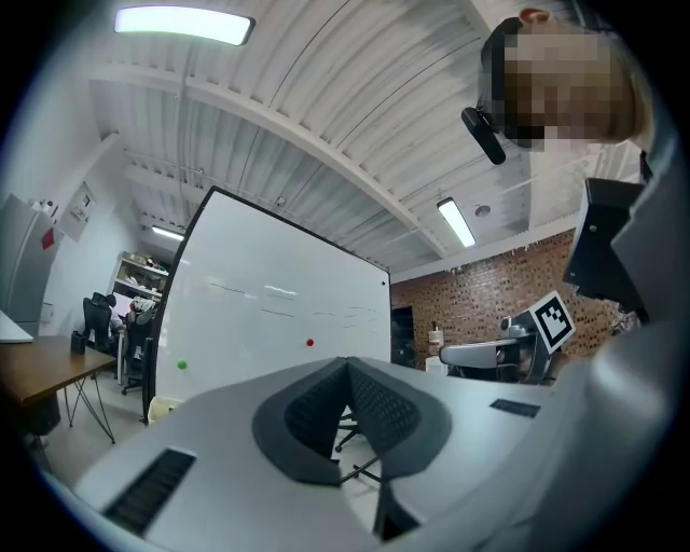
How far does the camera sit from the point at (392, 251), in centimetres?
375.4cm

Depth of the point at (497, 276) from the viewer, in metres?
2.573m

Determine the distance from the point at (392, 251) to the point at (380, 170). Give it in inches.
84.5in

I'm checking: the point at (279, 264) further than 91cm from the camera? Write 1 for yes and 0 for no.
0

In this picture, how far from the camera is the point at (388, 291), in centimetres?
133.9cm

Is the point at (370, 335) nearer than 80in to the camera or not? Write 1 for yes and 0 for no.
1

